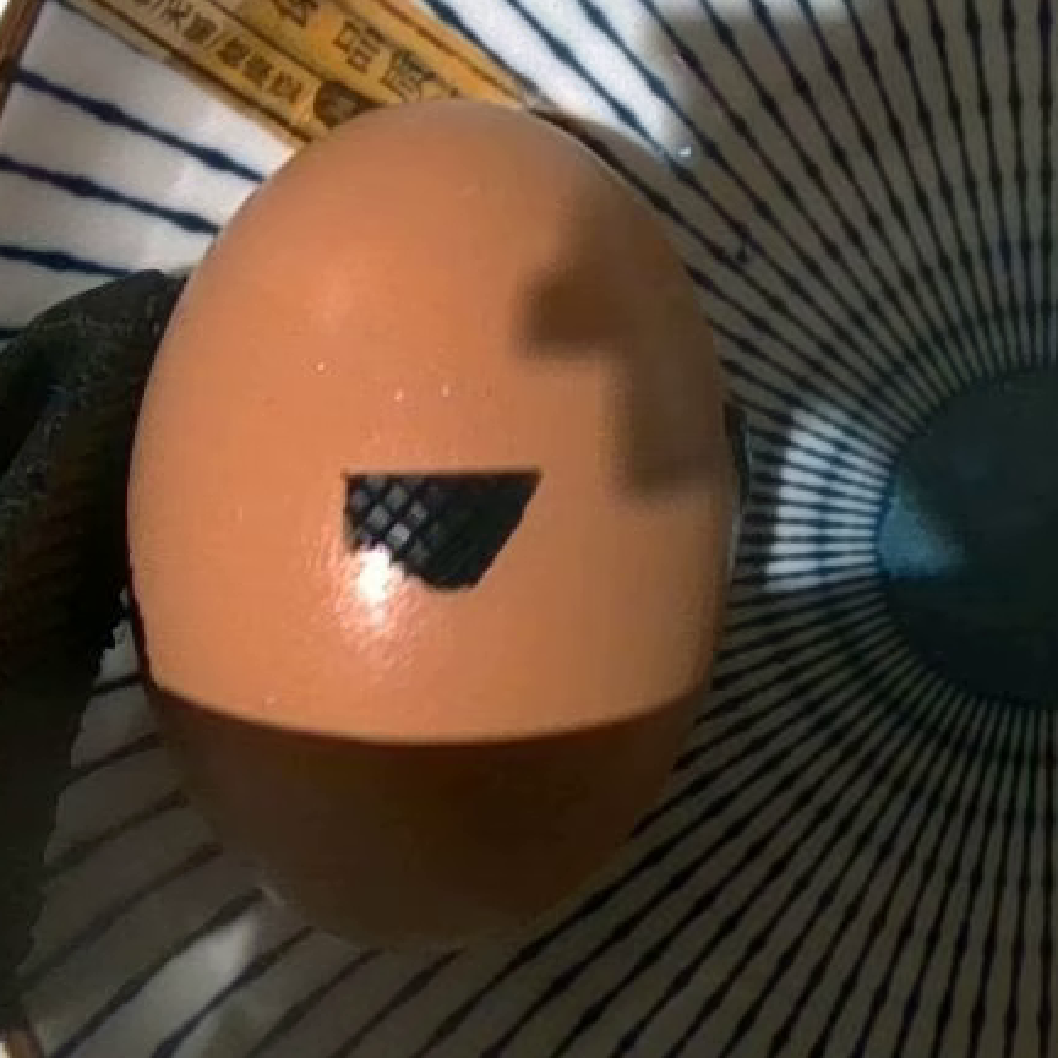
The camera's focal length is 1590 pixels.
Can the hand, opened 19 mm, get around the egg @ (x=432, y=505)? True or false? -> False.
